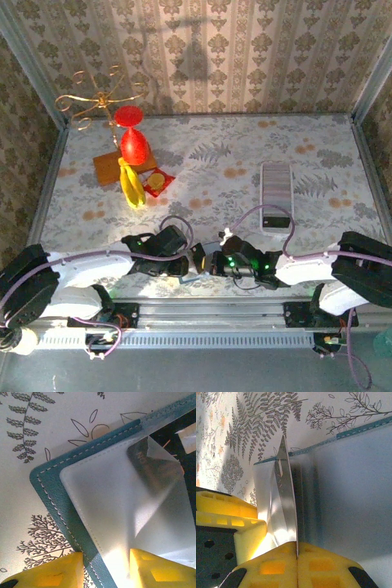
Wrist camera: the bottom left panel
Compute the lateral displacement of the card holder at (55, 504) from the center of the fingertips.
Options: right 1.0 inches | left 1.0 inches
left 1.0 inches

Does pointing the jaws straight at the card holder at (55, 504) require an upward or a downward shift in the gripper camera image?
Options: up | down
up

